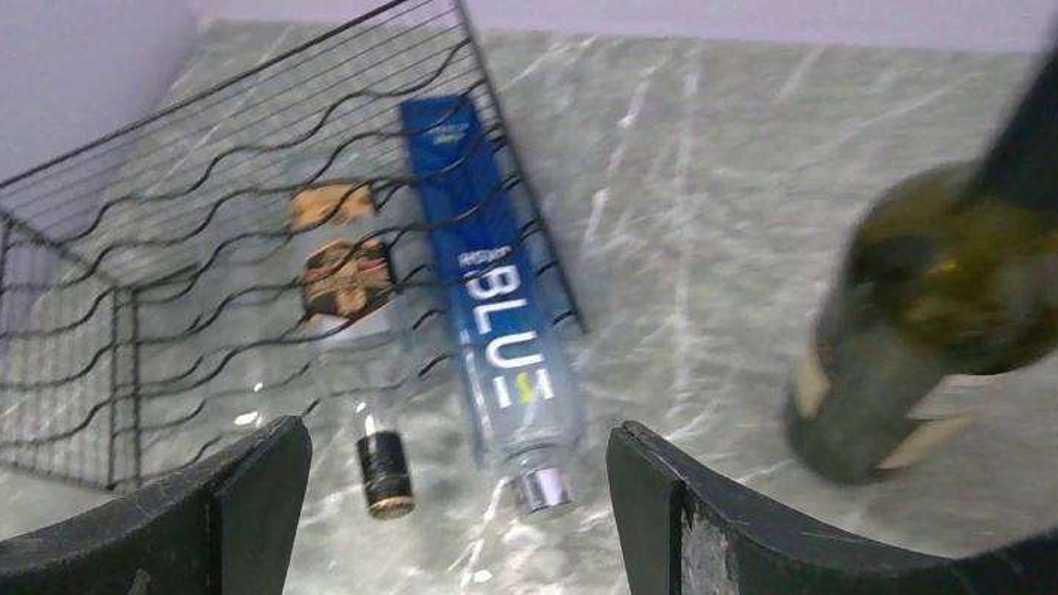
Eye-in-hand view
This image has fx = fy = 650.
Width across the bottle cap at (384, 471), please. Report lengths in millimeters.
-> 27 mm
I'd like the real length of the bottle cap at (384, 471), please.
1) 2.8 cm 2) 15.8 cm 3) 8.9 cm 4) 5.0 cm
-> 4)
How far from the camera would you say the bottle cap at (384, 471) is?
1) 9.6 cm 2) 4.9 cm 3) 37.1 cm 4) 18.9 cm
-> 3)
